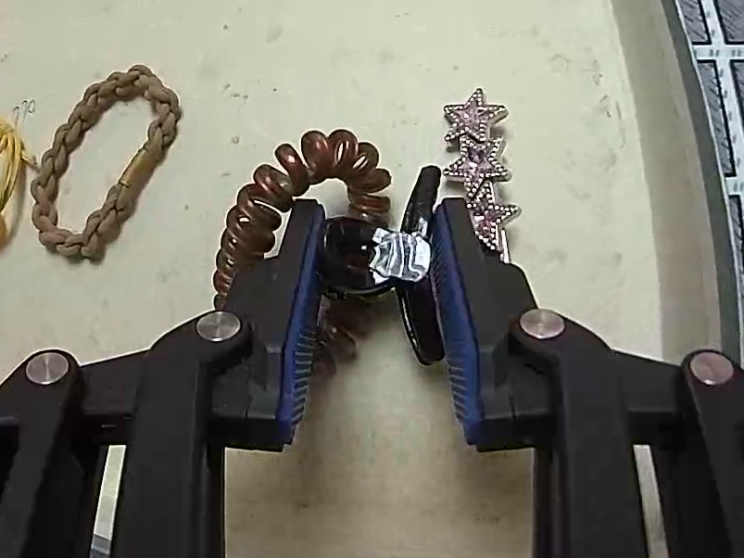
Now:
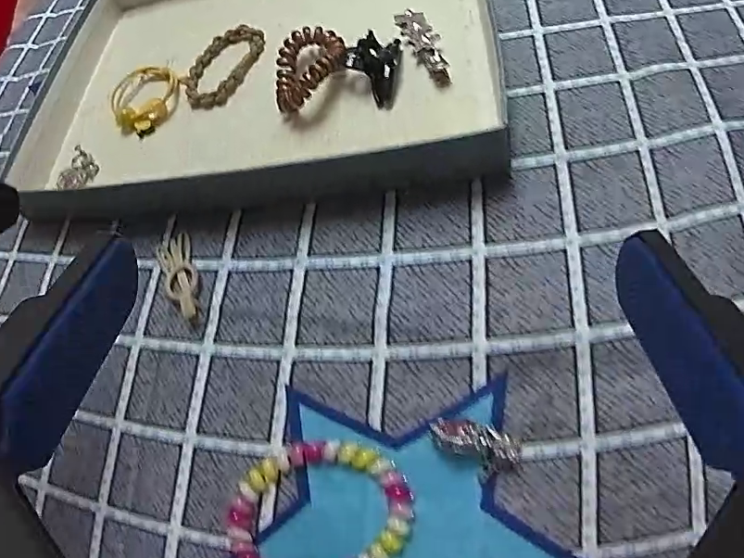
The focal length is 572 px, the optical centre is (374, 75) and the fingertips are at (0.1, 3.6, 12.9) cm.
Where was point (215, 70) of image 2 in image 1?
[87, 167]
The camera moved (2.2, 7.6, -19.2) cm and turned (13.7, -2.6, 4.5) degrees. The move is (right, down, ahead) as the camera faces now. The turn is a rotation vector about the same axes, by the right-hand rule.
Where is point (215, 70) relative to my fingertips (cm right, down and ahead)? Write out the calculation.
In image 1: (87, 167)
Lens distortion: significant, but it mostly cancels in the depth
With the camera's turn undone = (87, 167) rotated by (-13.7, 2.6, -4.5) degrees = (113, 335)
Shift in y = 335 - 70 = 265 px
Pixels from centre = 335 - 75 = 260 px
Depth = (focal length · move down - pixels from centre · move ahead) / shift = (572 · 7.6 - 260 · (-19.2)) / 265 = (4347.2 - (-4992)) / 265 = 9339.2 / 265 = 35.2 cm
Right of the camera ≈ -10.1 cm
Down from the camera ≈ -0.3 cm
Offset = (right, down, depth) - fingertips = (-10.1, -0.3, 35.2) - (0.1, 3.6, 12.9) = (-10.2, -3.9, 22.3) cm
Would the fingertips close on that exact spot? no
